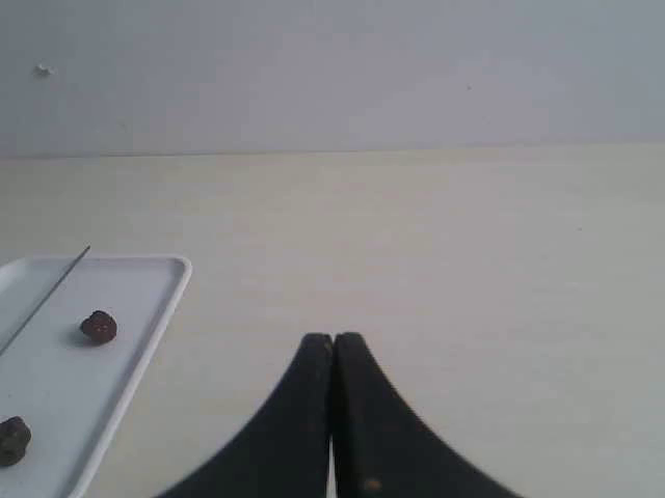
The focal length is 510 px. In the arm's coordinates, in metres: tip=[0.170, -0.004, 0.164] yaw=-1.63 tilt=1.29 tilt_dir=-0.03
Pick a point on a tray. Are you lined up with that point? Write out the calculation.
Tray: pixel (156, 312)
Going straight down, the gripper lands: below the image
Offset right in the image ~ -0.163 m
Offset up in the image ~ 0.225 m
Image right, in the arm's axes = (cos(yaw), sin(yaw)) = (cos(-1.63), sin(-1.63)) = (-0.059, -0.998)
Image up, in the arm's axes = (-sin(yaw), cos(yaw)) = (0.998, -0.059)
Move = offset right * image right + offset up * image up = -0.163 * (-0.059, -0.998) + 0.225 * (0.998, -0.059) = (0.234, 0.149) m
Target = tip + move = (0.170, -0.004) + (0.234, 0.149) = (0.404, 0.145) m
Length of the move = sqrt(0.234**2 + 0.149**2) = 0.277 m
Lined up (within 0.02 m)? 0.277 >= 0.02, so no
